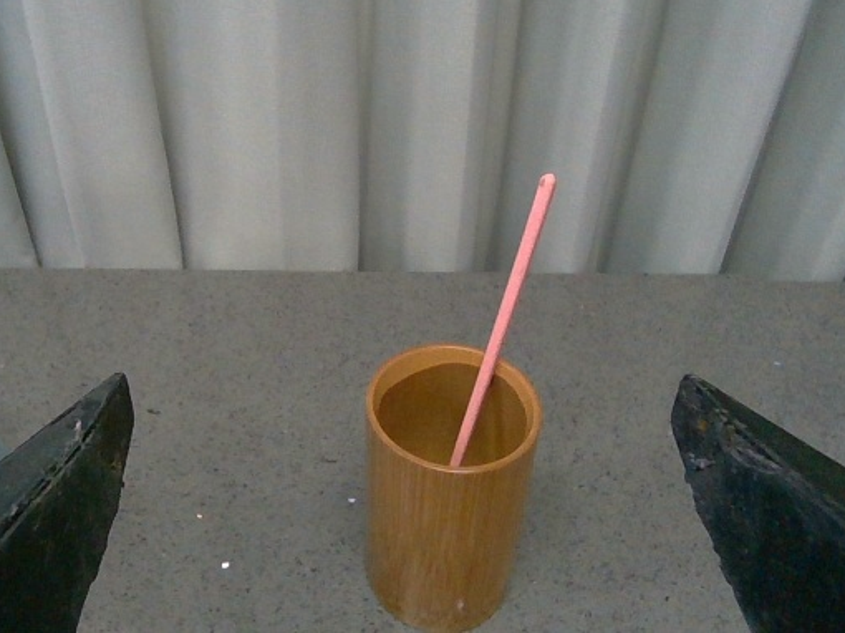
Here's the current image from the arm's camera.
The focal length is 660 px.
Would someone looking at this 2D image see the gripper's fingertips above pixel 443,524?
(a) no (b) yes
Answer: b
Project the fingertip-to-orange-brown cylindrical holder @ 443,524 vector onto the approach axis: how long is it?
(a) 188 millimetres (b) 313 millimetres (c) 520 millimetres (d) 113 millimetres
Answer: d
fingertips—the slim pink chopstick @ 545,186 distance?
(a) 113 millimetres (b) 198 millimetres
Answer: b
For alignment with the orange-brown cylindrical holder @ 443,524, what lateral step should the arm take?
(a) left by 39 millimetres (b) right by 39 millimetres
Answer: b
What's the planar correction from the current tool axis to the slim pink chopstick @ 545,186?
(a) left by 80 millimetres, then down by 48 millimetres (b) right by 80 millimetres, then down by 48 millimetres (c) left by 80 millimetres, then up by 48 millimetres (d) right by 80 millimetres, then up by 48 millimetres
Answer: b
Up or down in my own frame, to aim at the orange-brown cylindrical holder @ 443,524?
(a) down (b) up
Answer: a
